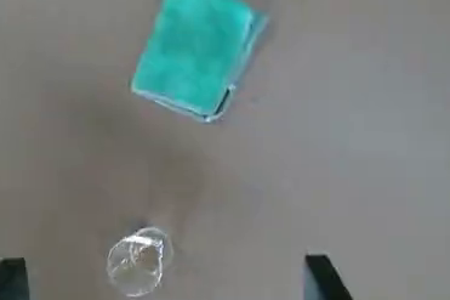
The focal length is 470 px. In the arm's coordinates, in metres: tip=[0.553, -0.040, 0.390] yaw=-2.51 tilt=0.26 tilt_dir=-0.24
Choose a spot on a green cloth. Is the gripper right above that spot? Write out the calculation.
Green cloth: pixel (206, 32)
Spot straight below the gripper: (248, 170)
Error right in the image ≈ -0.043 m
Error up in the image ≈ 0.157 m
Image right, in the arm's axes = (cos(yaw), sin(yaw)) = (cos(-2.51), sin(-2.51)) = (-0.807, -0.590)
Image up, in the arm's axes = (-sin(yaw), cos(yaw)) = (0.590, -0.807)
Move = error right × image right + error up × image up = -0.043 × (-0.807, -0.590) + 0.157 × (0.590, -0.807) = (0.127, -0.101) m
Goal = tip + move = (0.553, -0.040) + (0.127, -0.101) = (0.680, -0.141) m
Distance to move = √(0.127² + (-0.101)²) = 0.162 m
Lined up (within 0.02 m)? 0.162 ≥ 0.02, so no
